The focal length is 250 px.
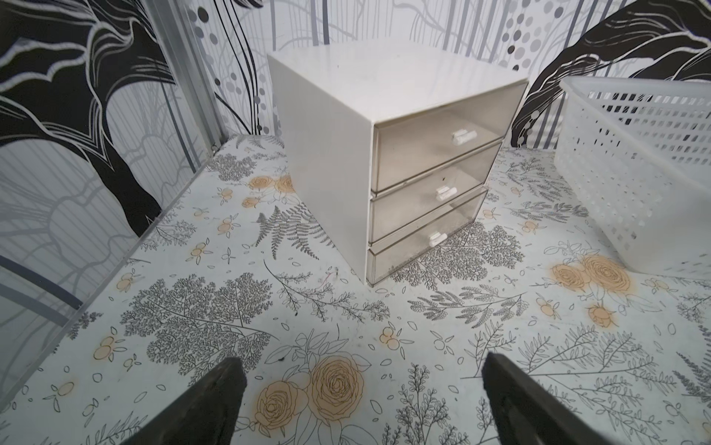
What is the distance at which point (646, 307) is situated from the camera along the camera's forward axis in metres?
0.225

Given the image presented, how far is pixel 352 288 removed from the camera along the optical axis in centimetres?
22.9

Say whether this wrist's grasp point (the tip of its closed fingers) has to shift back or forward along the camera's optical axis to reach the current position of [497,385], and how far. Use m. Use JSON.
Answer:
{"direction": "back", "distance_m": 0.021}

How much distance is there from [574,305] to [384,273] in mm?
173

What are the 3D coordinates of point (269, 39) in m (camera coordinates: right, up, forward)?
(-0.137, 0.264, 0.385)

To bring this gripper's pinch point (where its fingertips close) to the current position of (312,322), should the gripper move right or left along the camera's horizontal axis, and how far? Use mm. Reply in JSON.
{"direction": "left", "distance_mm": 38}

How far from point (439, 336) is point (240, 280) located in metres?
0.181

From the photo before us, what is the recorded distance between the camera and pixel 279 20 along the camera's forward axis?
0.370 meters

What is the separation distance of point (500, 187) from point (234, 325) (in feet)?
1.149

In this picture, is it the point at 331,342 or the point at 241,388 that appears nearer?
the point at 241,388

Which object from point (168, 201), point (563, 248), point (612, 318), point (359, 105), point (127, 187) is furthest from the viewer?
point (168, 201)

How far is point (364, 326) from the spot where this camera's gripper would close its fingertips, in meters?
0.114

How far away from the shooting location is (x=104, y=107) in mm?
276

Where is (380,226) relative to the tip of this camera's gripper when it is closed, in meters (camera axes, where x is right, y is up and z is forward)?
(0.017, 0.048, 0.093)

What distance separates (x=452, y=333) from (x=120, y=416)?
0.777 ft

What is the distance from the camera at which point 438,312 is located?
0.216m

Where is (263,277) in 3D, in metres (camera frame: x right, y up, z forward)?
(-0.089, -0.048, 0.234)

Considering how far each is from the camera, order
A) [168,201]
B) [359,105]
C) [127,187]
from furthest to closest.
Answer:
[168,201], [127,187], [359,105]

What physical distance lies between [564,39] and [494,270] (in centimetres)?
35.9

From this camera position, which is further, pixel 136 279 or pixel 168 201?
pixel 168 201

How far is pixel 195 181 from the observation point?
0.348m

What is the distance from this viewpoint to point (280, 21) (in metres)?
0.371

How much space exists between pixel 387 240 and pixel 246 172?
25.7 cm

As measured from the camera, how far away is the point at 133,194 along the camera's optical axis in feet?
1.017

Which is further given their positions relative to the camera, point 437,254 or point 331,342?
point 437,254

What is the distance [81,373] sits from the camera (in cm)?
17.7

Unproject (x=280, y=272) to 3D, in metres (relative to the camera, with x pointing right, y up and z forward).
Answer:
(-0.074, -0.044, 0.238)
